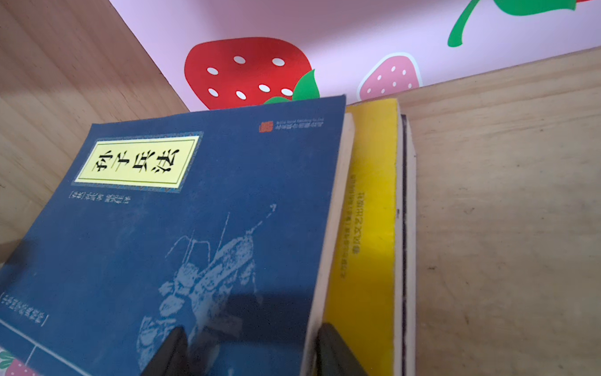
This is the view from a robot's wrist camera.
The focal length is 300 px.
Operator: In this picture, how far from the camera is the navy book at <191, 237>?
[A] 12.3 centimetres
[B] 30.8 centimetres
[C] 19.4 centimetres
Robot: [A] 12.3 centimetres
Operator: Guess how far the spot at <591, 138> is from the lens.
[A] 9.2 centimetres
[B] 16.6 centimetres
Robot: [B] 16.6 centimetres
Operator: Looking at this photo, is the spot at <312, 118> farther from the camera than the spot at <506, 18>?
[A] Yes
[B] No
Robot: [B] No
